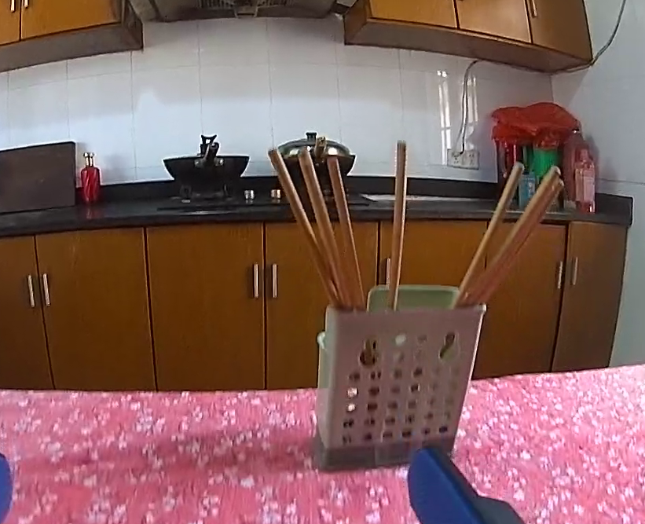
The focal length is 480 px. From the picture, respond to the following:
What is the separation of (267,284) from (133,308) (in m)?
0.443

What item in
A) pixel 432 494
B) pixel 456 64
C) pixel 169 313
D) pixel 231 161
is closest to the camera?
pixel 432 494

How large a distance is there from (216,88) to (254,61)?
20.4 centimetres

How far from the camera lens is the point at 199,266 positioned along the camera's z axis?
149.5 cm

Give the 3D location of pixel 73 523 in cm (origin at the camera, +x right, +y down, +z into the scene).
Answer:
(-17.0, 18.6, 27.2)

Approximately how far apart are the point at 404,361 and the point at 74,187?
1873 mm

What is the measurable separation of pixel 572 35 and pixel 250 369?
2.023 m

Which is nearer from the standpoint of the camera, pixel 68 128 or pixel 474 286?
pixel 474 286

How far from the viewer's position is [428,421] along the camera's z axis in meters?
0.393

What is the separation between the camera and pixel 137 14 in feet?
5.610

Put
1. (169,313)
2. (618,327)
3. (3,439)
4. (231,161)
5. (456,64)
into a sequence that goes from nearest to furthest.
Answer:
(3,439)
(169,313)
(231,161)
(618,327)
(456,64)

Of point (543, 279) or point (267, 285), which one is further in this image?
point (543, 279)

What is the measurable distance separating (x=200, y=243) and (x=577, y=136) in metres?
1.723

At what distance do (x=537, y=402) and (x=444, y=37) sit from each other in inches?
68.45

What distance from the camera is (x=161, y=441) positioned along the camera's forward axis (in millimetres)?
402

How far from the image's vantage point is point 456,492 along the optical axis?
0.297 ft

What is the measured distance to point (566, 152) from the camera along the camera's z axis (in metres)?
1.955

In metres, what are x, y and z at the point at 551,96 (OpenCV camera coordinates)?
(1.237, -0.879, 2.243)

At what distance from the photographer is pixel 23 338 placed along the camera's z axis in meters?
1.412

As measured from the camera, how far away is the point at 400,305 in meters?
0.420

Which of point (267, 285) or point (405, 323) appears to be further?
point (267, 285)

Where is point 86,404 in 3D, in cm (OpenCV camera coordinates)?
(-25.0, 15.2, 45.6)

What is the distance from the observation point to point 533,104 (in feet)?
6.964
